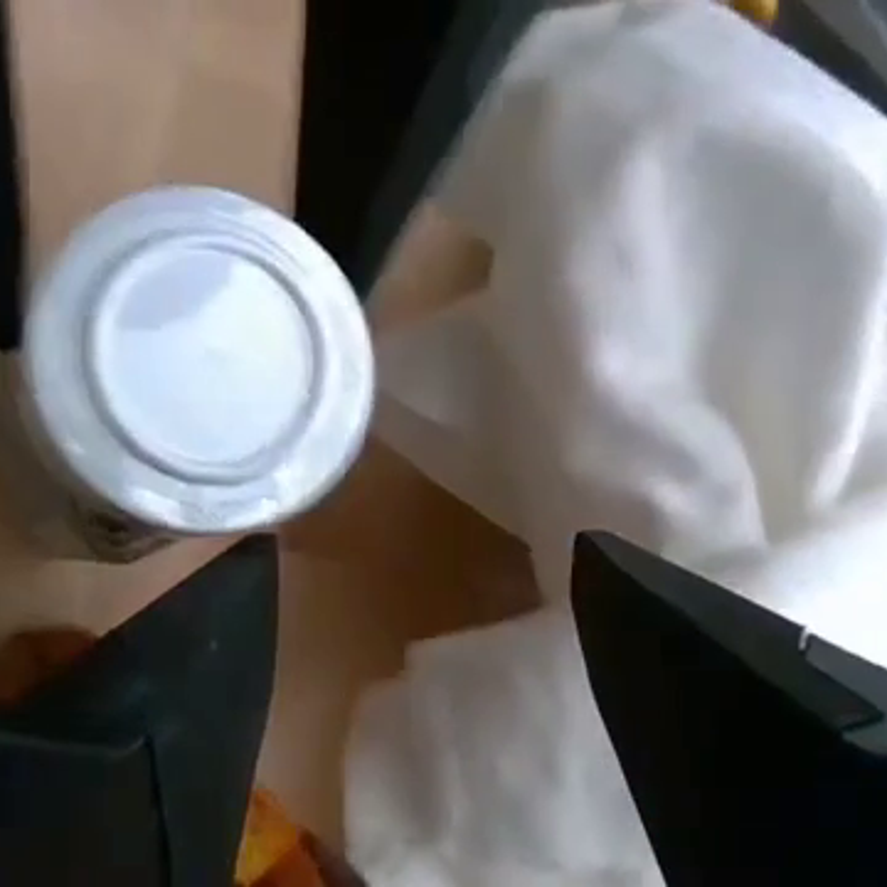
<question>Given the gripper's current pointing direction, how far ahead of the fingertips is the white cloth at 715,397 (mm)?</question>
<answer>~31 mm</answer>
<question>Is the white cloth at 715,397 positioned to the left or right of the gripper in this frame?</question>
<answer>right</answer>
